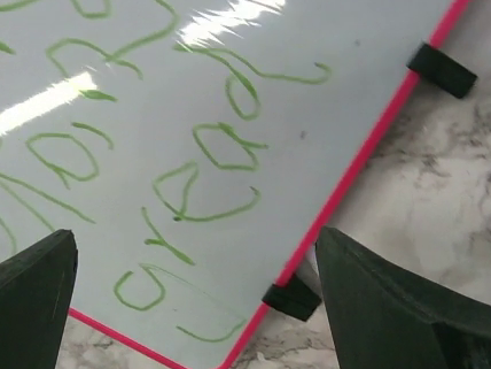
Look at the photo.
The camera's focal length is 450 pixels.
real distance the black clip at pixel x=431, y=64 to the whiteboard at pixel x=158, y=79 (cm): 13
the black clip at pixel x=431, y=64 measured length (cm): 3
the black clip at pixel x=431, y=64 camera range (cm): 21
